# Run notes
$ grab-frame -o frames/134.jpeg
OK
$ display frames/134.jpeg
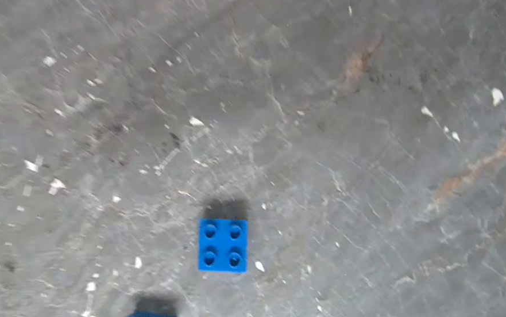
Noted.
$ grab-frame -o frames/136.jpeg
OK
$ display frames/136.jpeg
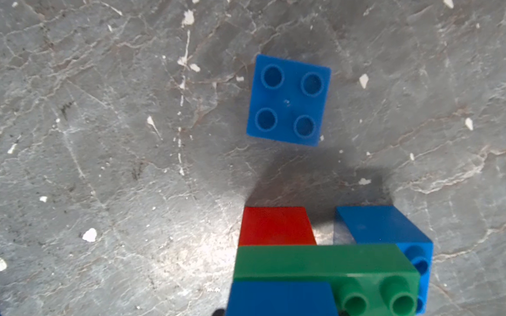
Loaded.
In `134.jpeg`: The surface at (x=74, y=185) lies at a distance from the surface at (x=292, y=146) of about 161 millimetres.
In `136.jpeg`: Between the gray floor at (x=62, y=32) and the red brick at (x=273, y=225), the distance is 123 millimetres.
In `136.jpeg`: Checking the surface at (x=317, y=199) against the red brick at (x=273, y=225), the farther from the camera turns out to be the surface at (x=317, y=199).
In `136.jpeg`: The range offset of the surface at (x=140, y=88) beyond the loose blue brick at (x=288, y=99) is 22 millimetres.
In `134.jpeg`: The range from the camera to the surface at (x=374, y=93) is 283 millimetres.
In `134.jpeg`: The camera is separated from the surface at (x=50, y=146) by 274 millimetres.
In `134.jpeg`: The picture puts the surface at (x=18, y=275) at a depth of 261 millimetres.
